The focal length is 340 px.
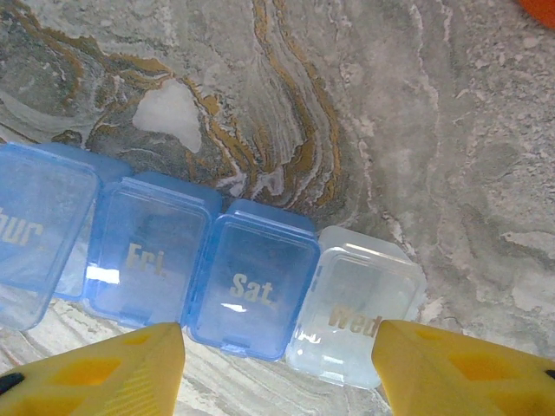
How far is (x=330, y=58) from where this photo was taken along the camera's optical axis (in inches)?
3.72

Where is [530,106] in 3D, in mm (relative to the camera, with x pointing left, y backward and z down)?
(-72, -96, -29)

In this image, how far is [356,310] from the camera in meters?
0.090

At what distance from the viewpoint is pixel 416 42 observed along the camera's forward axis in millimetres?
93

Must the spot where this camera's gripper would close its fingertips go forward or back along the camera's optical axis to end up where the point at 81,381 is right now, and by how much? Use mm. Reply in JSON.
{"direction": "back", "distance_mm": 22}

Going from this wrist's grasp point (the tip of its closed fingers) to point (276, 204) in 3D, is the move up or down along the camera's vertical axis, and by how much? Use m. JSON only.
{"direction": "up", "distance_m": 0.037}

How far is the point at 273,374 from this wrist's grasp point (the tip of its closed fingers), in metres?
0.039

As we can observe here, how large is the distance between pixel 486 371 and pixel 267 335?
2.02 inches

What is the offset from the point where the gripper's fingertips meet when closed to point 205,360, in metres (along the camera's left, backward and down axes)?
(0.028, -0.029, 0.020)

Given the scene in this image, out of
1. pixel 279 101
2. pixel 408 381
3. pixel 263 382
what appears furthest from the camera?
pixel 263 382

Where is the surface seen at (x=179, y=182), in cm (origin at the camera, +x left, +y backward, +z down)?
(2.9, -9.9, -0.8)

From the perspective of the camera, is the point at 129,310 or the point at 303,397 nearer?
the point at 129,310

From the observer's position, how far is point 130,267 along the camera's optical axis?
0.088 metres

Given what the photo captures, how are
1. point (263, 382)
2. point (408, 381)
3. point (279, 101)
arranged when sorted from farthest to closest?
point (263, 382)
point (279, 101)
point (408, 381)

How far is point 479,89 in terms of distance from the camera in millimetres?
95

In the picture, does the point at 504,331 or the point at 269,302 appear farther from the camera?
the point at 504,331

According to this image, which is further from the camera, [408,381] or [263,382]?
[263,382]

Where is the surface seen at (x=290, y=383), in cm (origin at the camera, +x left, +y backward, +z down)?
(-0.4, -12.4, 6.4)

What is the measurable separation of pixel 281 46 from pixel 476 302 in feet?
0.337

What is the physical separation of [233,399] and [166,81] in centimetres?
11.3

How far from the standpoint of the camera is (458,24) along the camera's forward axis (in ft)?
0.298

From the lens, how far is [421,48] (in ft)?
0.305

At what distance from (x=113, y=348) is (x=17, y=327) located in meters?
0.033

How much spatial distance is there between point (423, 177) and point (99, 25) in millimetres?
104

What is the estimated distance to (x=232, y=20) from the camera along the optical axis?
9.3 centimetres

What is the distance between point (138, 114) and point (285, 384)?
105 millimetres

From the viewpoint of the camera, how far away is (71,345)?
123 mm
